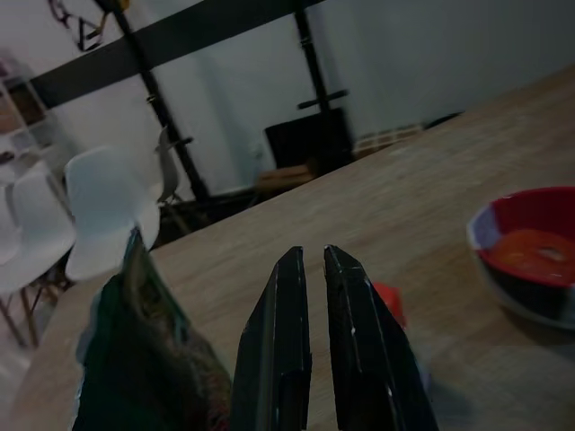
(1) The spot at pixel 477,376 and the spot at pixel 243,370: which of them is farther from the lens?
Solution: The spot at pixel 477,376
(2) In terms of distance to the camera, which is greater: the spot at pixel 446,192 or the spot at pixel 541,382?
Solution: The spot at pixel 446,192
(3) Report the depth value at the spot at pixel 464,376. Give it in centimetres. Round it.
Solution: 25 centimeters
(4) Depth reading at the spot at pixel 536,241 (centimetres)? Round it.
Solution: 26 centimeters
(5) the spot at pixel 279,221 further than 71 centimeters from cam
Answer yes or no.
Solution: No
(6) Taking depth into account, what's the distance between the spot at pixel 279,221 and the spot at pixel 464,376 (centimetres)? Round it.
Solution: 35 centimeters
